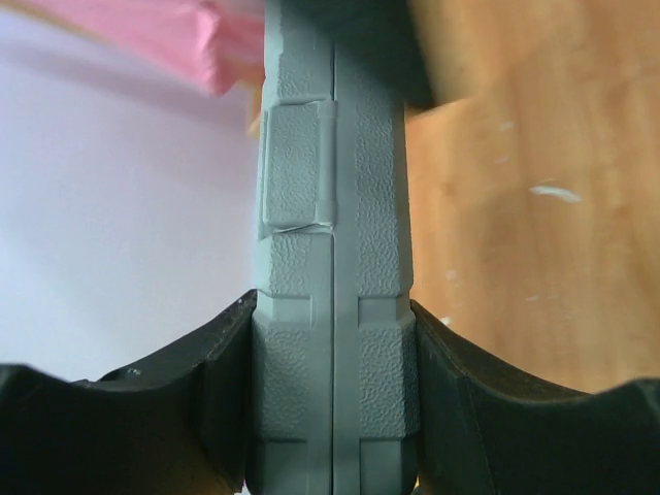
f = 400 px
The straight-line distance between the surface at (x=579, y=271) and the surface at (x=483, y=307) is 8 cm.
Along the optical axis, the surface at (x=248, y=405) is offset behind the surface at (x=200, y=375) by 3 cm.
As for the surface at (x=483, y=307) and the surface at (x=91, y=179), the farther away is the surface at (x=91, y=179).
In this image, the depth of the surface at (x=133, y=88) is roughly 77 cm.
